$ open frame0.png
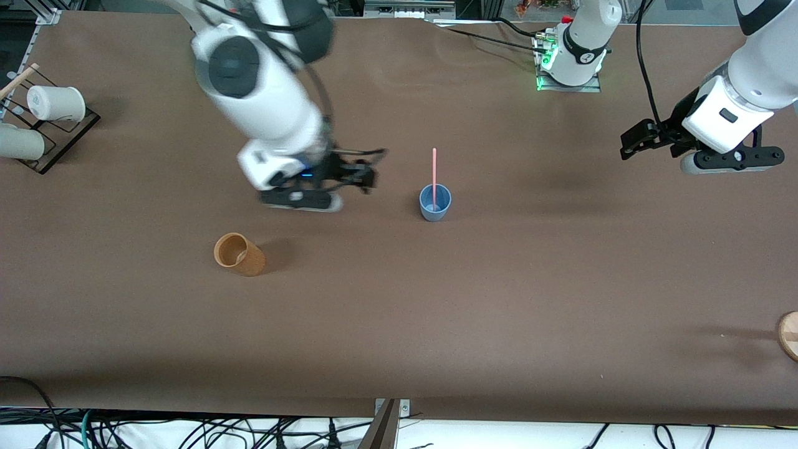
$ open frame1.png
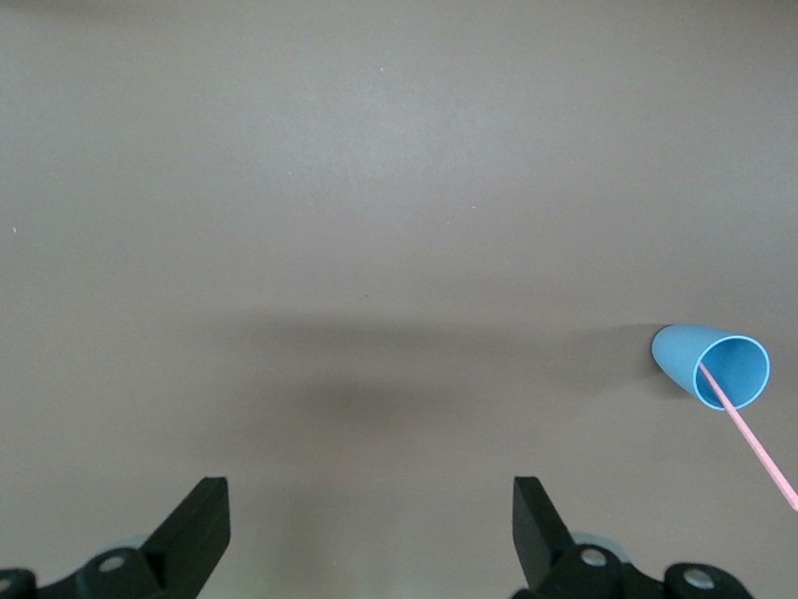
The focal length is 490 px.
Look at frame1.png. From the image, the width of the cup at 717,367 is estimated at 3 inches.
